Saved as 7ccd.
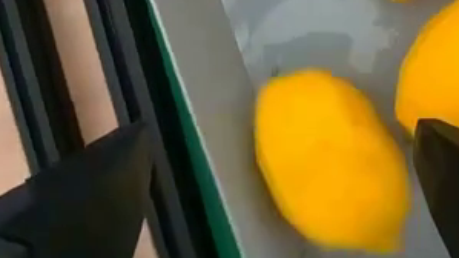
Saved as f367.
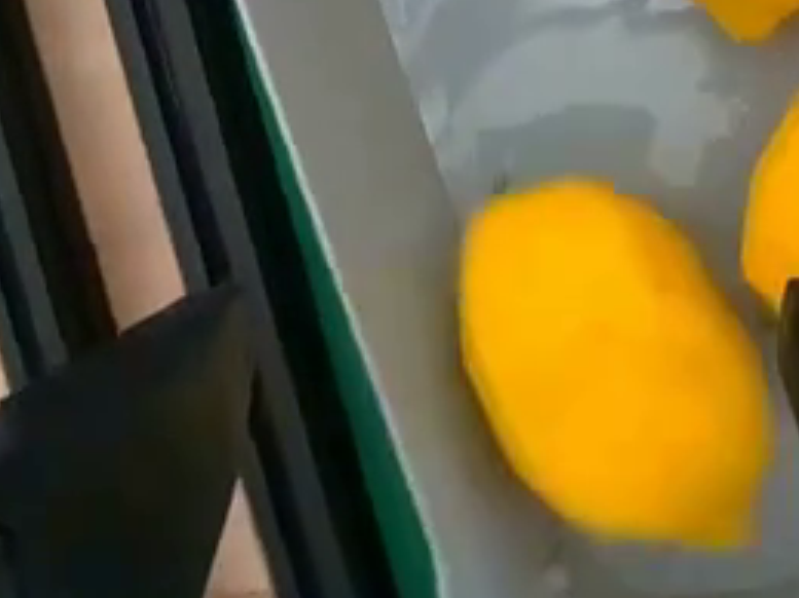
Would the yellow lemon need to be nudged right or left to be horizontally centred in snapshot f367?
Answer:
left
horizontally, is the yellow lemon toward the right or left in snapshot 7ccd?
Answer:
right
